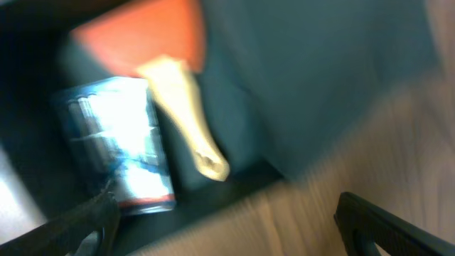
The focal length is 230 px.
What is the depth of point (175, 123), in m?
0.239
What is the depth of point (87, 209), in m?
0.077
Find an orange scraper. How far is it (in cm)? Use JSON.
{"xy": [144, 39], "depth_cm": 20.8}
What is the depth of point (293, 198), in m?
0.289
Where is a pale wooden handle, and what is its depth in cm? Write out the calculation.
Pixel: (174, 89)
Edge pixels: (155, 59), (226, 176)
Size in the image = √((226 - 155)² + (176 - 59)²) = 137 px
Physical size ≈ 14.1 cm
Distance = focal length × physical size / size in the image = 230 × 14.1 / 137 = 23.7 cm
